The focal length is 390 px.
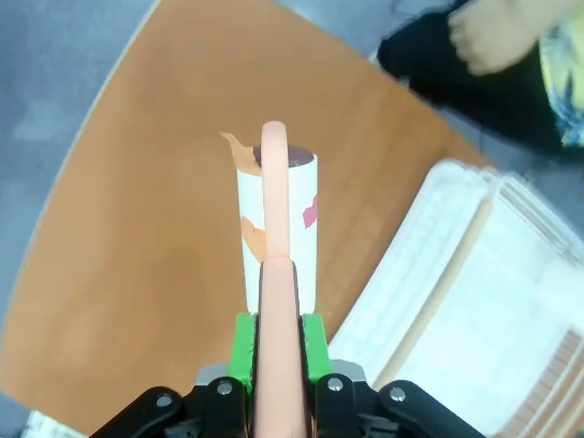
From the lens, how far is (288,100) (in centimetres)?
40.4

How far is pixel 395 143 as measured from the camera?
438 millimetres

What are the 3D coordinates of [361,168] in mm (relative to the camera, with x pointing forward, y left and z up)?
(435, -79, 58)

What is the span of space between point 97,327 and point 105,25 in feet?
3.344

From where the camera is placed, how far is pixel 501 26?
373 millimetres

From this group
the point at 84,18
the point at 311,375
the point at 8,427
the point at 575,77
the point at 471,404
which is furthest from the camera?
the point at 8,427

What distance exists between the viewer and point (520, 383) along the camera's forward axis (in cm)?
57.4

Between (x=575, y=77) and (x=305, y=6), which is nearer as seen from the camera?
(x=575, y=77)

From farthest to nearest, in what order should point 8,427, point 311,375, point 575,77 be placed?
point 8,427
point 575,77
point 311,375

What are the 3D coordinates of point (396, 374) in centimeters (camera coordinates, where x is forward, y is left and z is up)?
(50.0, -14.8, -21.4)

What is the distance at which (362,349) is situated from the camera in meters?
0.479

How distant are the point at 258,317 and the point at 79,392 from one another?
416 millimetres

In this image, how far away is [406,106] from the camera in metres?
0.433

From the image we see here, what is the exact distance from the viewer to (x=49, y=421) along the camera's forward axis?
1.615 feet

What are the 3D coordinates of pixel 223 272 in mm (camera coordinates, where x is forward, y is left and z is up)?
(422, 75, -59)

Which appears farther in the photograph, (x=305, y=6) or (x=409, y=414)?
(x=305, y=6)

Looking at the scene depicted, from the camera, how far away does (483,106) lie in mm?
565

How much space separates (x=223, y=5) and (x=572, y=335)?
79.0 cm

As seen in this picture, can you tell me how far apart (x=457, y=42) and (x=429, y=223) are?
0.830 ft

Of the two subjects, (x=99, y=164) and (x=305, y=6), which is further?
(x=305, y=6)

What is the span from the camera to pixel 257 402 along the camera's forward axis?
0.346ft

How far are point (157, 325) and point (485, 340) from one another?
0.472 metres

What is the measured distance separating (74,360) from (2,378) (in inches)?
4.86
